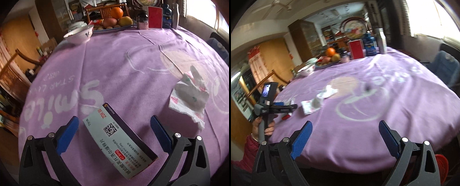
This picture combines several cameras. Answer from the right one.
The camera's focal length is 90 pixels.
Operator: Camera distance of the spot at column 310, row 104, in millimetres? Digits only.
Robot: 294
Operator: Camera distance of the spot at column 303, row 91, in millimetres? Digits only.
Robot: 419
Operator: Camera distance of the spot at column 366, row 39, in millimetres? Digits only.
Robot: 524
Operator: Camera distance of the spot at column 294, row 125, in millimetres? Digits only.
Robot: 242
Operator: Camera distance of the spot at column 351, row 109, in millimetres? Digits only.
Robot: 241
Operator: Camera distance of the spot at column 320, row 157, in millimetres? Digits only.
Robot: 145
